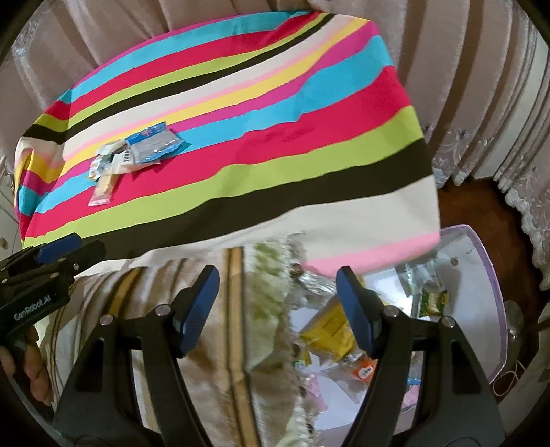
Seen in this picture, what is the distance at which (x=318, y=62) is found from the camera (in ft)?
0.933

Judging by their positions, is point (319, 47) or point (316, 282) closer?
point (316, 282)

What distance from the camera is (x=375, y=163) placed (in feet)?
0.771

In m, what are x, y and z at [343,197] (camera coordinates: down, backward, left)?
(-0.024, -0.218, -0.071)

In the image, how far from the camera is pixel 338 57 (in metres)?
0.259

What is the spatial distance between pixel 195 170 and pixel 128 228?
0.116m

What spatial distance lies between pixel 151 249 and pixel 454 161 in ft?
3.623

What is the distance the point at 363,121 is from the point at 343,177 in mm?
94

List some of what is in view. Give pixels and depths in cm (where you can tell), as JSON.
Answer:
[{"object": "yellow packet", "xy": [327, 330], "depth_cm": 24.6}, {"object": "green packet", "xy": [431, 301], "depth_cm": 26.4}, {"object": "clear bin", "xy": [495, 296]}]

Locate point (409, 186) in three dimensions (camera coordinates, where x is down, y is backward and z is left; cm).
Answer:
(-3.8, -21.0, -15.5)

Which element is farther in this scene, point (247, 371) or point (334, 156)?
point (334, 156)

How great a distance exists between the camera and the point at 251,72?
0.378 m

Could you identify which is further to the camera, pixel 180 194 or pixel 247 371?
pixel 180 194

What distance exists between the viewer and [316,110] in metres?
0.279

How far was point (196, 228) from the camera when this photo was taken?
0.211m

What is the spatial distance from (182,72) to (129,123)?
7.37 inches

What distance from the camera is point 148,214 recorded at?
0.227 metres

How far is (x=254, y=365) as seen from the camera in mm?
101
